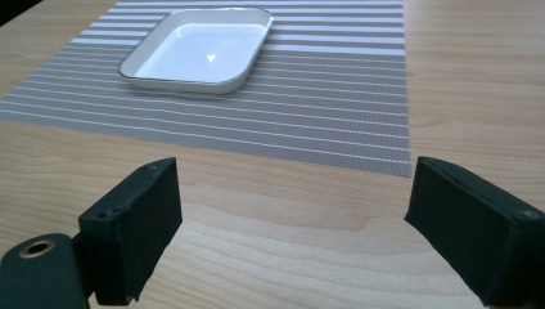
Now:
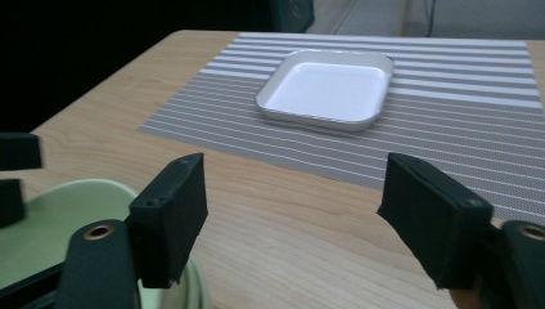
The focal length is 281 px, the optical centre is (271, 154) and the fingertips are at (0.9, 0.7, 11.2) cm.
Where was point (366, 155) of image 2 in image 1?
[234, 117]
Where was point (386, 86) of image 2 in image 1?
[260, 43]
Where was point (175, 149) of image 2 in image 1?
[25, 133]
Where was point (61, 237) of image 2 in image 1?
out of view
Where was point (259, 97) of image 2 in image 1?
[124, 65]
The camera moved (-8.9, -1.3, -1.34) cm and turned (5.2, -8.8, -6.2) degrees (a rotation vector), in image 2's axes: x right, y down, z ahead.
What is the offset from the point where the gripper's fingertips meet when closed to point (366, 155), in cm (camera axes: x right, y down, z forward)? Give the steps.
In image 1: (234, 117)
Lens distortion: small
Corrected for the turn = (234, 117) rotated by (-5.2, 8.8, 6.2) degrees = (280, 141)
Shift in x = 280 - 366 = -86 px
Pixels from centre = 280 - 271 = 9 px
Depth = (focal length * move right - pixels from centre * move ahead) / shift = (281 * (-8.9) - 9 * (-1.34)) / (-86) = (-2500.9 - (-12.06)) / (-86) = -2488.84 / (-86) = 28.9 cm
Right of the camera = (x - centre x) * depth / focal length = (366 - 271) * 28.9 / 281 = 9.8 cm
Down from the camera = (y - centre y) * depth / focal length = (155 - 154) * 28.9 / 281 = 0.1 cm
From the fingertips = (right, down, depth) - fingertips = (9.8, 0.1, 28.9) - (0.9, 0.7, 11.2) = (8.9, -0.6, 17.7) cm
Between the fingers? no
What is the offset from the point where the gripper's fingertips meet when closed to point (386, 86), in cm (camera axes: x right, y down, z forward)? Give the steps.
In image 1: (260, 43)
Lens distortion: small
Corrected for the turn = (260, 43) rotated by (-5.2, 8.8, 6.2) degrees = (313, 72)
Shift in x = 313 - 386 = -73 px
Pixels from centre = 313 - 271 = 42 px
Depth = (focal length * move right - pixels from centre * move ahead) / shift = (281 * (-8.9) - 42 * (-1.34)) / (-73) = (-2500.9 - (-56.28)) / (-73) = -2444.62 / (-73) = 33.5 cm
Right of the camera = (x - centre x) * depth / focal length = (386 - 271) * 33.5 / 281 = 13.7 cm
Down from the camera = (y - centre y) * depth / focal length = (86 - 154) * 33.5 / 281 = -8.1 cm
From the fingertips = (right, down, depth) - fingertips = (13.7, -8.1, 33.5) - (0.9, 0.7, 11.2) = (12.8, -8.8, 22.3) cm
Between the fingers? no
